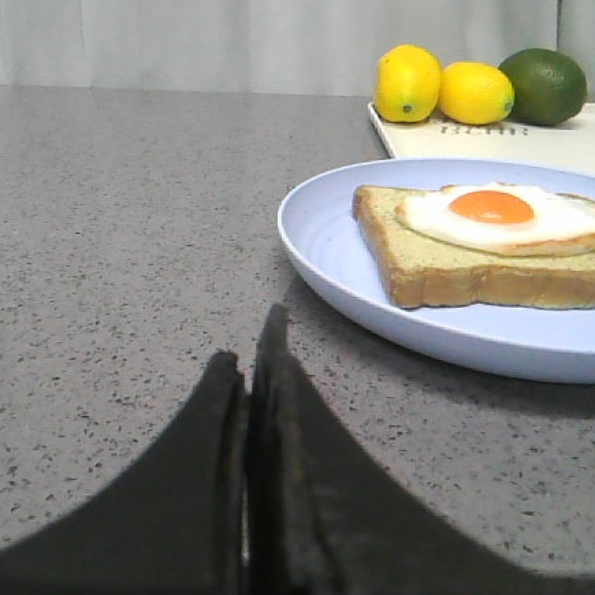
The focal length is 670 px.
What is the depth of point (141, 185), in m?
0.474
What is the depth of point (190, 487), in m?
0.074
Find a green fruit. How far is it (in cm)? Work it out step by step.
Location: (550, 82)
Edge pixels: (537, 48), (554, 125)
Size in pixels = sqrt((554 - 537)^2 + (125 - 48)^2) = 79 px
Real size ≈ 7.4 cm
Distance from the camera = focal length * real size / size in pixels = 670 * 7.4 / 79 = 62.8 cm
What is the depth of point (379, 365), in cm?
27.6
